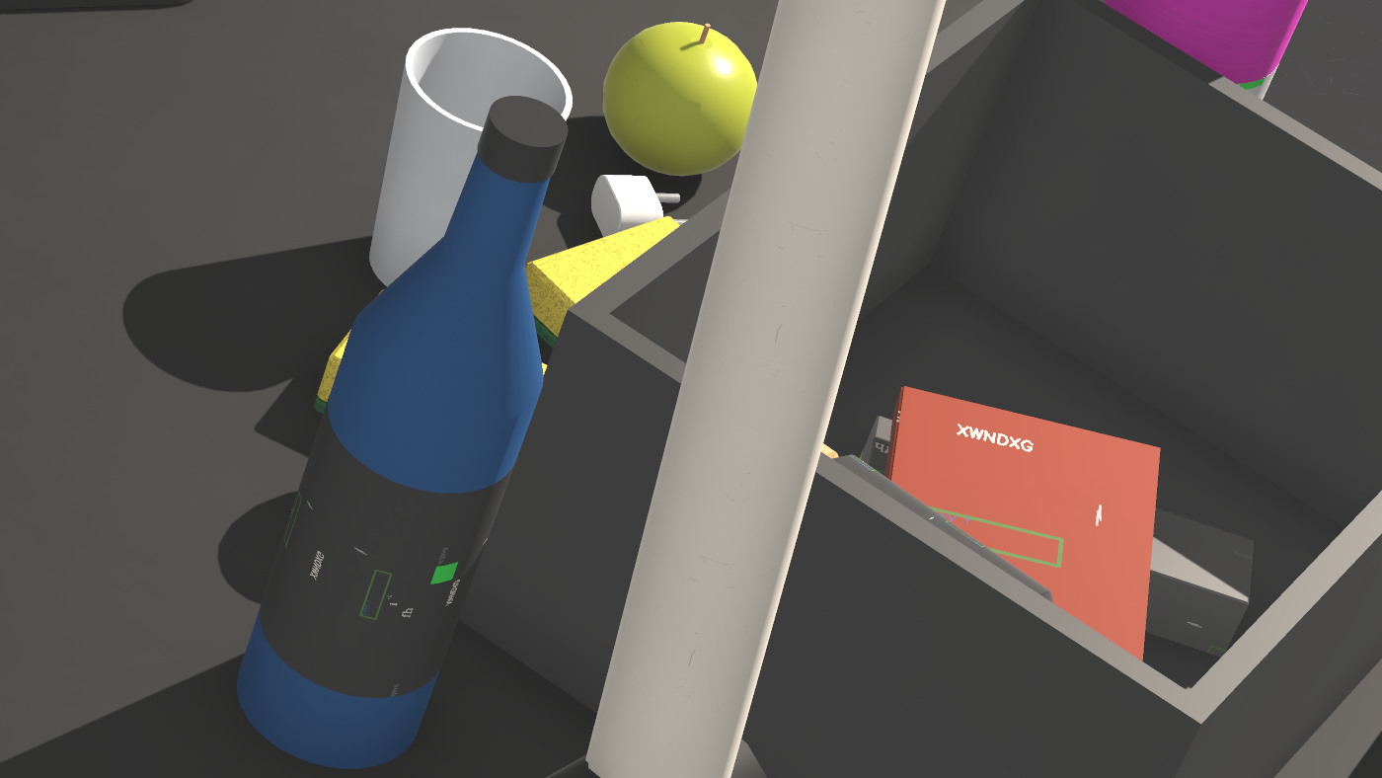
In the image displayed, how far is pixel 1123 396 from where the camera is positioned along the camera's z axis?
7.484ft

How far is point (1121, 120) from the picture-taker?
222.5 centimetres

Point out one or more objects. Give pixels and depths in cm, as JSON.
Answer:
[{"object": "plug", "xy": [627, 202], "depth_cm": 224.8}]

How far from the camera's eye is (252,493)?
6.730 feet

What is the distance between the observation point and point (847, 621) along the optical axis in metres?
1.918

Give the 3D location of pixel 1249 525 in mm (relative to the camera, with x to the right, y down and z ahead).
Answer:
(256, 63, 2234)

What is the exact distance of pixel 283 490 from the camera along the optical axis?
6.754 ft

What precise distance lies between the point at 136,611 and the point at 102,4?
409mm

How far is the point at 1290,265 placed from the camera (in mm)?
2209

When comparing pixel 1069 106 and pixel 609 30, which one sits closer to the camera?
pixel 1069 106

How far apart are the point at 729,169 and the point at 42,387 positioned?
41.1 cm

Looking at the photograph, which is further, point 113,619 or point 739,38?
point 739,38

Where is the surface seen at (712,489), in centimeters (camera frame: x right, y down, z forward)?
(0.7, 3.3, 160.8)

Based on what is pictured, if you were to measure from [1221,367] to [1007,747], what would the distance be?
15.74 inches

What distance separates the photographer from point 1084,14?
2211 millimetres

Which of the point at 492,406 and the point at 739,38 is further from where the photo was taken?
the point at 739,38

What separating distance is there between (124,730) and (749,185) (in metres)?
0.482

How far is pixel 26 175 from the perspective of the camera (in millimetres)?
2169
